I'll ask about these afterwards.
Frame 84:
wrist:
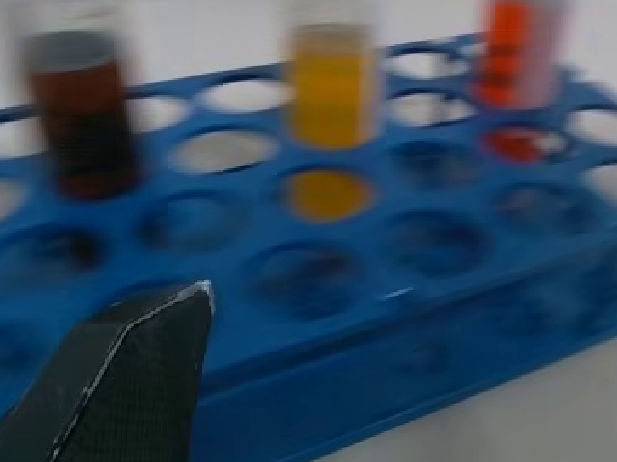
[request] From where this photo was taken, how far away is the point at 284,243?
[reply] 16.9 centimetres.
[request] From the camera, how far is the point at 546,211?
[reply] 18.7 centimetres.
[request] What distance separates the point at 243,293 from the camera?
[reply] 15.5 centimetres.
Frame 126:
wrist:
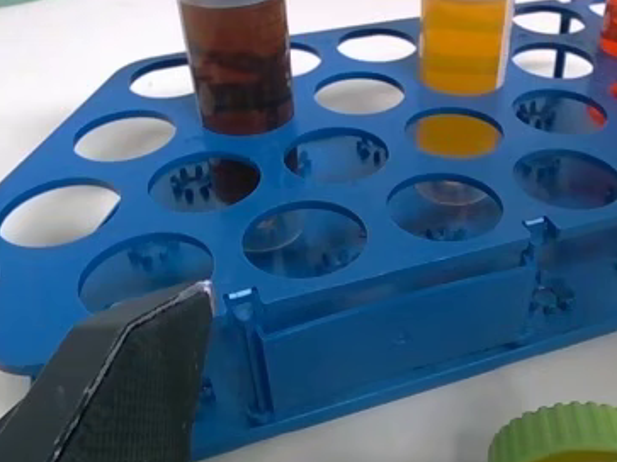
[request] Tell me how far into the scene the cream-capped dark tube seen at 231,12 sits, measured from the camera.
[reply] 17.6 centimetres.
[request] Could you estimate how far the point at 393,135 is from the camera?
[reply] 19.2 centimetres.
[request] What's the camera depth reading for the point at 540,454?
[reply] 12.5 centimetres.
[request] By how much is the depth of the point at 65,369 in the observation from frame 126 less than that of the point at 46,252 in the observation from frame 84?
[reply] 10.2 centimetres.
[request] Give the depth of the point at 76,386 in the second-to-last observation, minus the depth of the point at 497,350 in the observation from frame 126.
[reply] -10.7 centimetres.
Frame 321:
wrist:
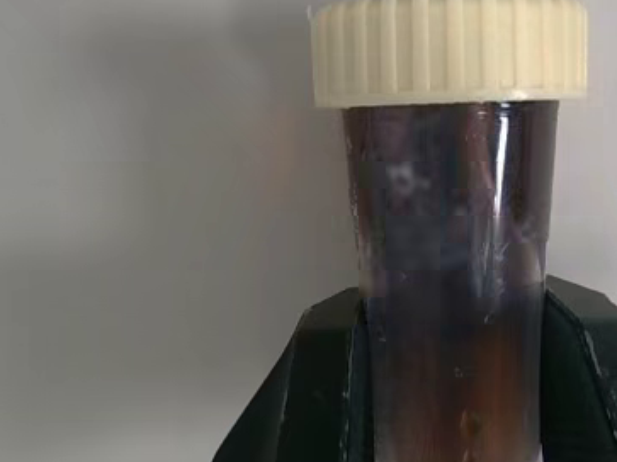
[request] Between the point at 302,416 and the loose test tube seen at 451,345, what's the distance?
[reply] 2.1 centimetres.
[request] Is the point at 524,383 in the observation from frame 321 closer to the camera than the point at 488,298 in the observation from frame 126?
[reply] Yes.
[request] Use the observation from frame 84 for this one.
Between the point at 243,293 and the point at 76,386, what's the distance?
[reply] 8.7 centimetres.
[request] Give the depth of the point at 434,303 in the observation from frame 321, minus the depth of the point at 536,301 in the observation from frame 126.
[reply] -10.9 centimetres.
